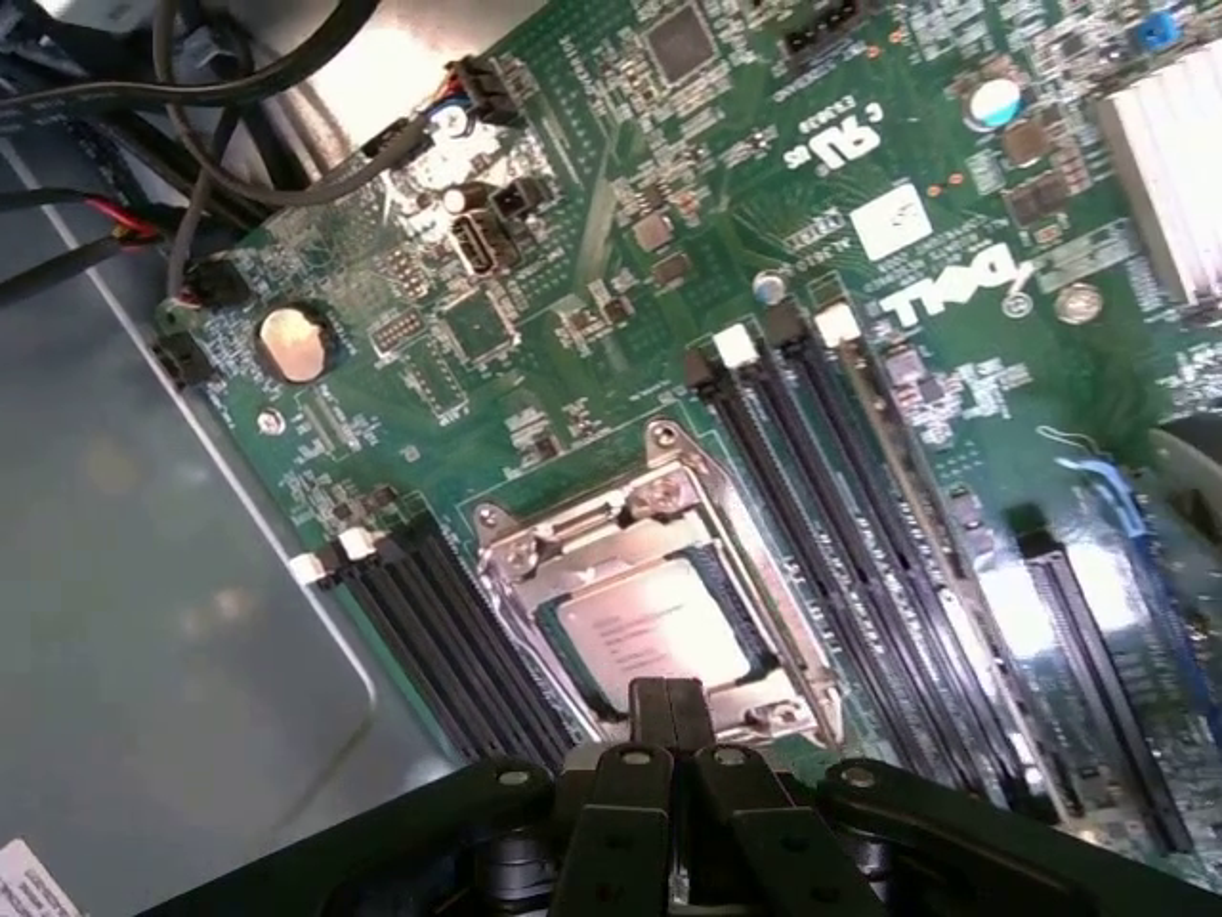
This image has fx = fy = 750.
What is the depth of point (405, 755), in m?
0.237
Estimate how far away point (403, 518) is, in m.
0.218
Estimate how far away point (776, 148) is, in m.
0.159
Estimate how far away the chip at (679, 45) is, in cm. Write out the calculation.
Actual span ~ 1.2 cm
Edges: (656, 57), (707, 31)
Apparent span = sqrt((707 - 656)**2 + (57 - 31)**2) = 57 px
Distance = focal length * actual span / apparent span = 750 * 1.2 / 57 = 15.8 cm
